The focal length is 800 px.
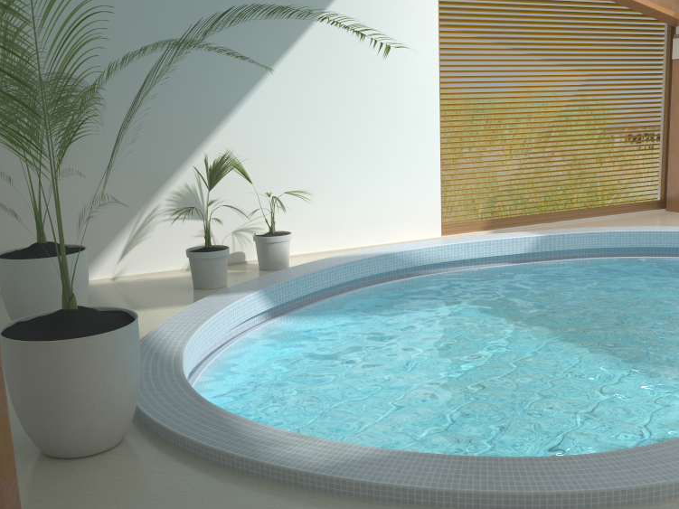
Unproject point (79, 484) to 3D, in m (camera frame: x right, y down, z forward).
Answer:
(-1.20, 1.06, 3.73)

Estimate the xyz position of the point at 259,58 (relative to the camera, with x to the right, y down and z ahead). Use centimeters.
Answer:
(-85, -210, 870)

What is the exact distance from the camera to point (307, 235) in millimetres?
9256

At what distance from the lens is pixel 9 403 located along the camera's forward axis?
4.83 meters

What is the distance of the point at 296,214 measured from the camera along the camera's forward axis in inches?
360

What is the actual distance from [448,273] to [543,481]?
5941mm

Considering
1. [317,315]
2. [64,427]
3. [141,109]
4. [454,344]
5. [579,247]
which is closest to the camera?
[64,427]

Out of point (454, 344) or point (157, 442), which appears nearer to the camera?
point (157, 442)

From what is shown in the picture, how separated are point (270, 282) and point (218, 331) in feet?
3.82

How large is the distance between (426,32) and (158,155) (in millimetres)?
3526

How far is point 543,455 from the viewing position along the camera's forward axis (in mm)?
4369

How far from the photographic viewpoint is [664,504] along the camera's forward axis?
3267mm

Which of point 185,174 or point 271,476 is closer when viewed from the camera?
point 271,476

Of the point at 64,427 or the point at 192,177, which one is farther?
the point at 192,177

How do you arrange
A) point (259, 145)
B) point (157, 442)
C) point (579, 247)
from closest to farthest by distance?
1. point (157, 442)
2. point (259, 145)
3. point (579, 247)

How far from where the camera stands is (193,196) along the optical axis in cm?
860

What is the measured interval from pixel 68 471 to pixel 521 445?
95.3 inches

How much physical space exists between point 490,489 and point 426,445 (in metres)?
1.28

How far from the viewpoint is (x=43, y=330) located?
13.0 ft

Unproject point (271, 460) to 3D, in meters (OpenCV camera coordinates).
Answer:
(-0.31, 0.95, 3.69)

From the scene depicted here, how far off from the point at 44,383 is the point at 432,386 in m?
2.68

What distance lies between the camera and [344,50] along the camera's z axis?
9.13 metres

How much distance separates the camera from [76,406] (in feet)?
12.6
